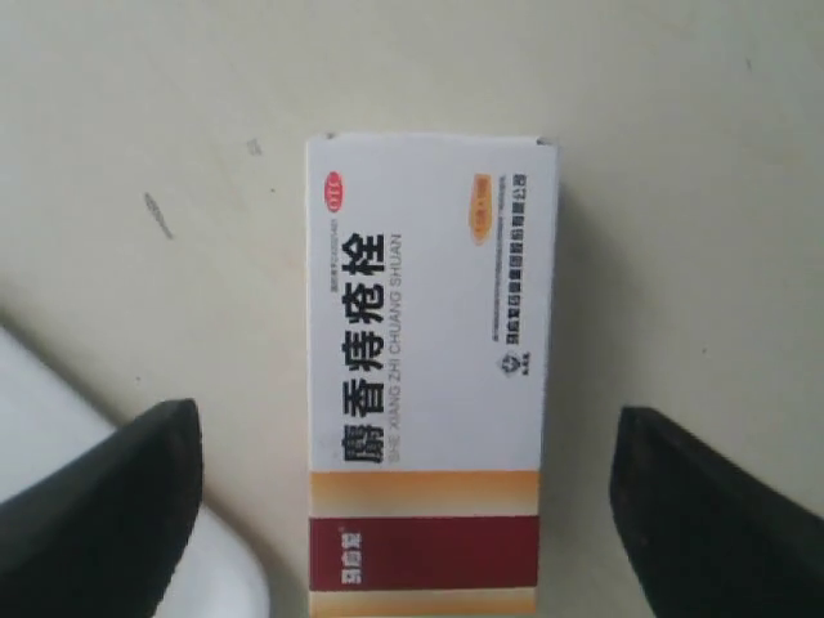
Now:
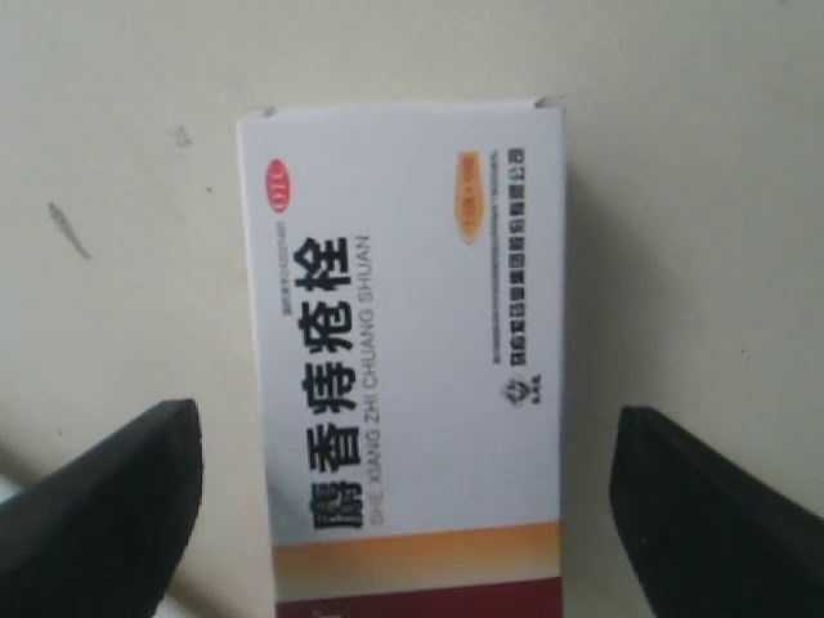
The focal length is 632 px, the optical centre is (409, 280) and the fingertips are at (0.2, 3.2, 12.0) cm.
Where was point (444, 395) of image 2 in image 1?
[453, 363]
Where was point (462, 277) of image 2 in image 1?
[472, 271]
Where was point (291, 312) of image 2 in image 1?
[337, 289]
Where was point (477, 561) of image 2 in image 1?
[471, 498]
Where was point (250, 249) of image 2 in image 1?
[309, 239]
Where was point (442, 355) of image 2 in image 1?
[452, 332]
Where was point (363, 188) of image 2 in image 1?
[399, 197]
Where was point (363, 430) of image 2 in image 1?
[387, 386]
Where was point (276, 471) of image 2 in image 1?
[317, 412]
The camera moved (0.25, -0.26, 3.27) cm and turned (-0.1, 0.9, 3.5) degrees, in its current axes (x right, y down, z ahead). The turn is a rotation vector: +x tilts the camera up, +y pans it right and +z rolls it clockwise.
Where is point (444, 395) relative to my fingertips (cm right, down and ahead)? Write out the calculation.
In image 1: (453, 363)
Lens distortion: small
Without the rotation = (453, 363) rotated by (0.1, -0.9, -3.5) degrees = (448, 359)
Shift in y = 359 - 395 = -36 px
Pixels from centre = 359 - 280 = 79 px
Depth = (focal length * move down - pixels from centre * move ahead) / shift = (632 * (-0.26) - 79 * 3.27) / (-36) = (-164.32 - 258.33) / (-36) = -422.65 / (-36) = 11.7 cm
Right of the camera = (x - centre x) * depth / focal length = (444 - 409) * 11.7 / 632 = 0.6 cm
Down from the camera = (y - centre y) * depth / focal length = (395 - 280) * 11.7 / 632 = 2.1 cm
Offset = (right, down, depth) - fingertips = (0.6, 2.1, 11.7) - (0.2, 3.2, 12.0) = (0.4, -1.1, -0.3) cm
Between the fingers? maybe
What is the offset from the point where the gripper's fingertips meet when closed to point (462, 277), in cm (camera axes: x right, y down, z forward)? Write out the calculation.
In image 1: (472, 271)
Lens distortion: small
Without the rotation = (472, 271) rotated by (0.1, -0.9, -3.5) degrees = (461, 266)
Shift in y = 266 - 277 = -11 px
Pixels from centre = 266 - 280 = -14 px
Depth = (focal length * move down - pixels from centre * move ahead) / shift = (632 * (-0.26) - (-14) * 3.27) / (-11) = (-164.32 - (-45.78)) / (-11) = -118.54 / (-11) = 10.8 cm
Right of the camera = (x - centre x) * depth / focal length = (462 - 409) * 10.8 / 632 = 0.9 cm
Down from the camera = (y - centre y) * depth / focal length = (277 - 280) * 10.8 / 632 = -0.1 cm
Offset = (right, down, depth) - fingertips = (0.9, -0.1, 10.8) - (0.2, 3.2, 12.0) = (0.7, -3.3, -1.2) cm
Between the fingers? no
